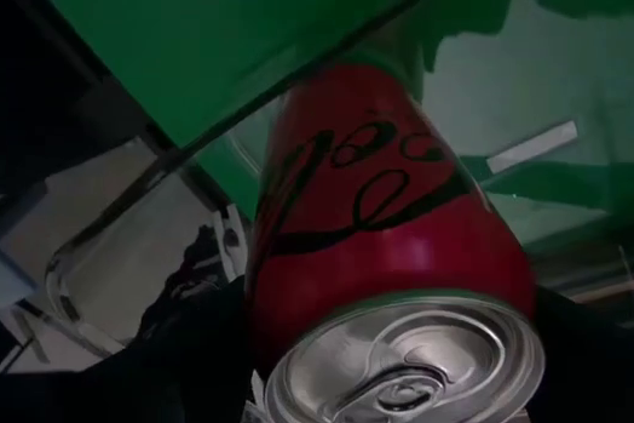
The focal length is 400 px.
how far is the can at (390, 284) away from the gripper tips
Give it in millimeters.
I'd put it at 41 millimeters.
